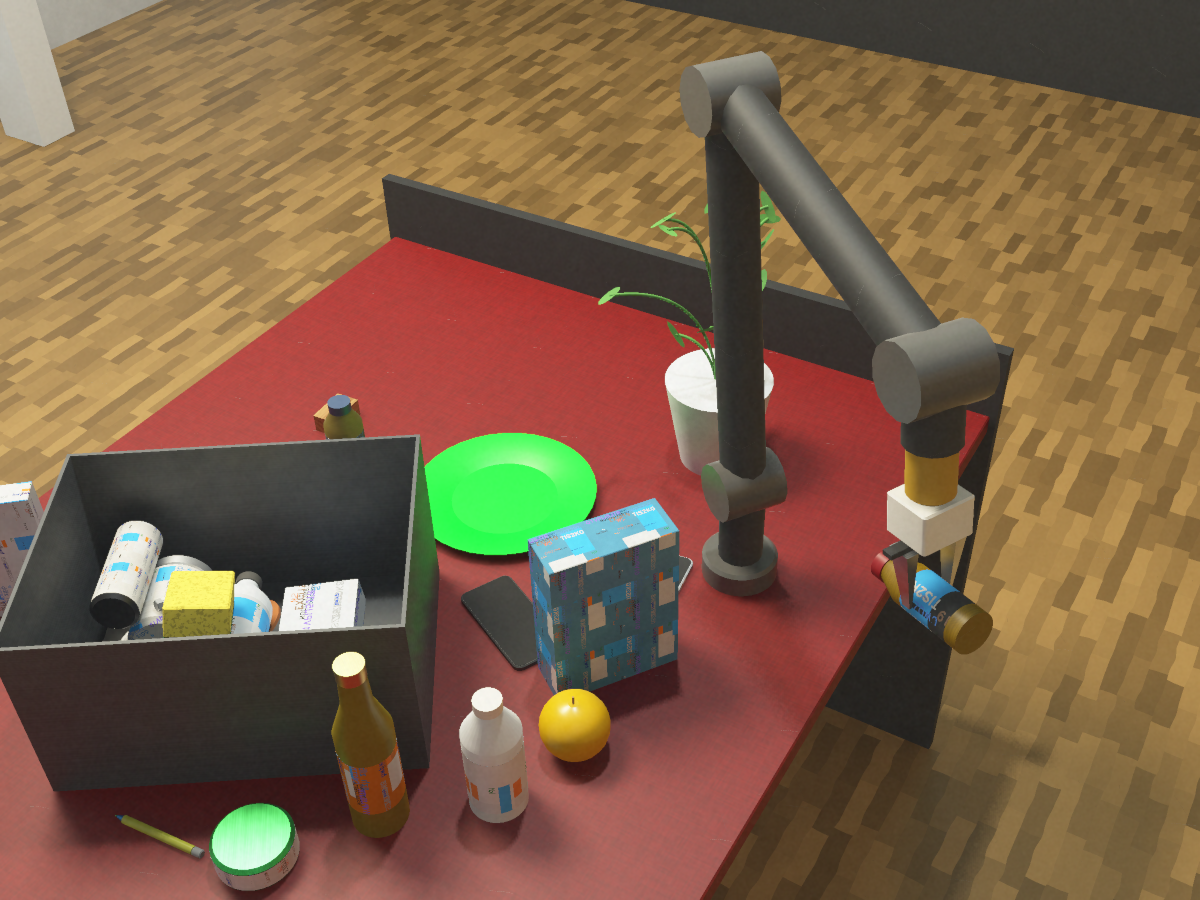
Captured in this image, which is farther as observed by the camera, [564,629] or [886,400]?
[564,629]

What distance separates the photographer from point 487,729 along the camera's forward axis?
1302 millimetres

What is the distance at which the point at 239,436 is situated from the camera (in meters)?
1.886

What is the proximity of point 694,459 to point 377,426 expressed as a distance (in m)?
0.461

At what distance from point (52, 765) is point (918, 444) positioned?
945 millimetres

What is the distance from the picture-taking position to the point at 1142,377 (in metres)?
3.158

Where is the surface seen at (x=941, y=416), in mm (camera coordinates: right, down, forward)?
(280, -27, 1092)

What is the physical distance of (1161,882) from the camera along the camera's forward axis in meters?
2.122

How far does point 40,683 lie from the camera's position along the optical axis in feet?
4.310

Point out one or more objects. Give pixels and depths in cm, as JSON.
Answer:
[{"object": "bottle", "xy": [367, 753], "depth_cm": 128.0}, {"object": "box", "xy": [606, 597], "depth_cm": 142.5}]

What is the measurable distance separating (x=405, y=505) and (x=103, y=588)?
348mm

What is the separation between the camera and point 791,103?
436.2 cm

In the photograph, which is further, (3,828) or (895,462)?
(895,462)

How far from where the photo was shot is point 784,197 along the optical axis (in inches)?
47.75

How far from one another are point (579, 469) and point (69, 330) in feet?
7.055

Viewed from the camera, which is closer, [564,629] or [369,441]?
[564,629]

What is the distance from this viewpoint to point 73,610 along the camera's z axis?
1495 mm

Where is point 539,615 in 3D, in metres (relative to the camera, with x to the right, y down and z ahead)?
(-0.066, 0.181, 1.457)
